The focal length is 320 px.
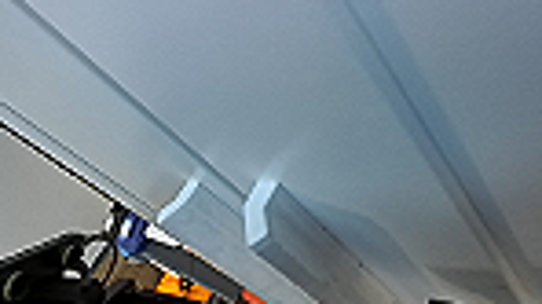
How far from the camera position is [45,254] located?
10.45 inches

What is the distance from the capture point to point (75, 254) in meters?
0.29

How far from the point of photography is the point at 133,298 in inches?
11.80

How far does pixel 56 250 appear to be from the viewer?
276 millimetres

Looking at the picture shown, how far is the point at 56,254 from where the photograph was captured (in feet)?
0.90

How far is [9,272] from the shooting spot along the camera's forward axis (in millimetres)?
229
